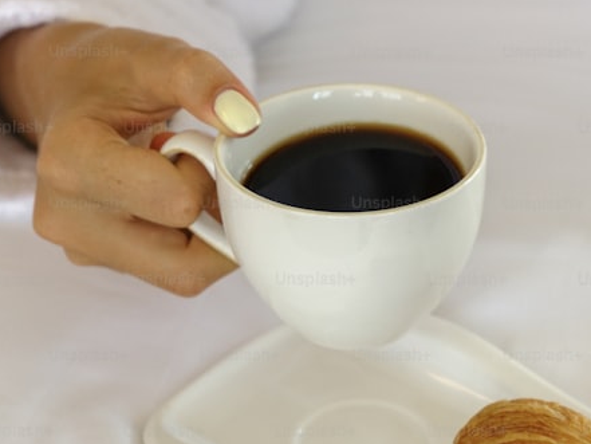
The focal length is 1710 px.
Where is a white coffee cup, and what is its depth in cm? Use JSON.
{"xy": [343, 246], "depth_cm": 59.5}
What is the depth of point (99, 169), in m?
0.679
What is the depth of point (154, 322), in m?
0.738
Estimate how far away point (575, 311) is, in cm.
74.6
